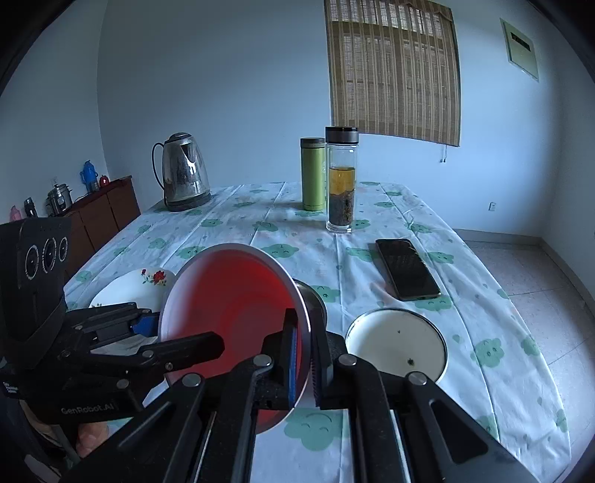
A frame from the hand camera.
farther item, the table at (372, 230) vs the spot at (453, 271): The table at (372, 230)
the white-lined bowl at (396, 342) depth: 9.4 in
viewer distance to the spot at (357, 288): 12.9 in
the spot at (343, 390) distance from viewpoint: 2.7 in
